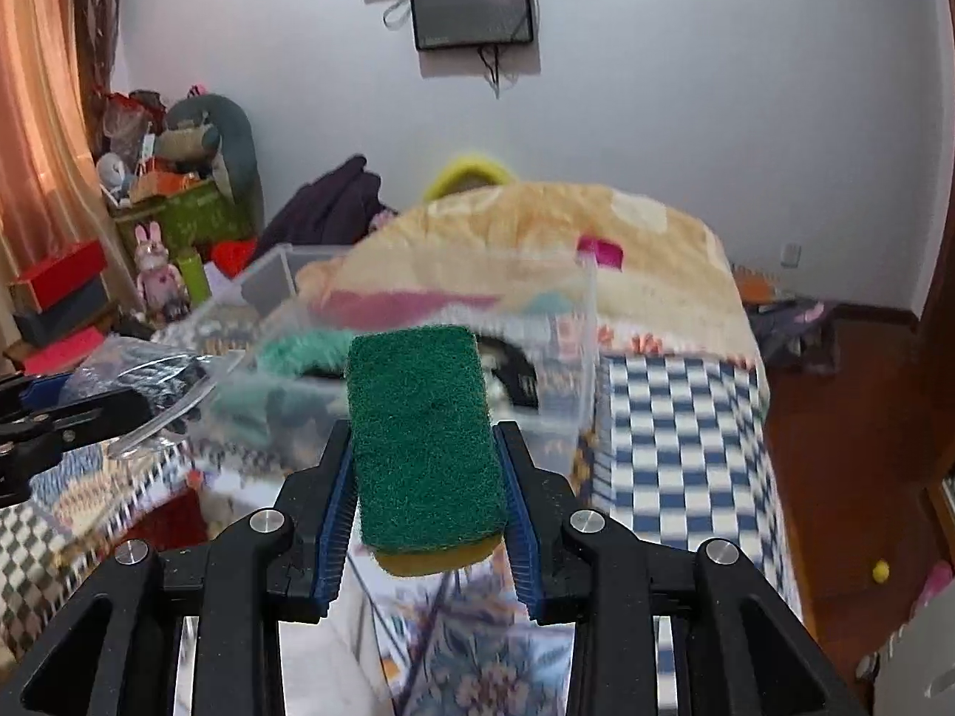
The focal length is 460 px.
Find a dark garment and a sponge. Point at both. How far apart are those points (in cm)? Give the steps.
Dark garment: at (333, 210), depth ≈ 99.0 cm
Sponge: at (424, 450), depth ≈ 10.2 cm
Gap across the image ≈ 34.7 cm
Depth gap = 99.0 − 10.2 = 88.8 cm
Total distance = √(gap across the image² + depth gap²) = √(34.7² + 88.8²) = 95.3 cm
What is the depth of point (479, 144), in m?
1.535
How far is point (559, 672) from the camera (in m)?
0.146
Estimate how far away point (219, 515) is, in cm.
23.5
